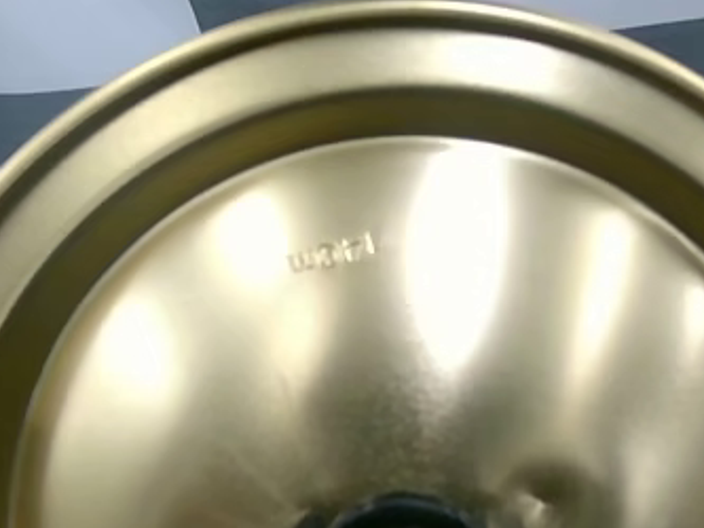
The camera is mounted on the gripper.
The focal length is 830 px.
Give the 3D distance separating the point at (466, 300) and the point at (208, 296). Reply in plain English.
Answer: 2 inches
From where this photo was taken, how far away is the point at (662, 284)? Reply in plain English.
Answer: 6 inches, roughly.
Distance of the point at (662, 214) relative to the point at (204, 503)? Reply in plain English.
Answer: approx 4 inches
Judging from the image, how far is the point at (662, 284) from the point at (618, 132)? Reply in plain English.
Answer: roughly 1 inch
Guess how far the point at (204, 503) is from the lens. Reply in plain English.
Answer: 6 inches or so.
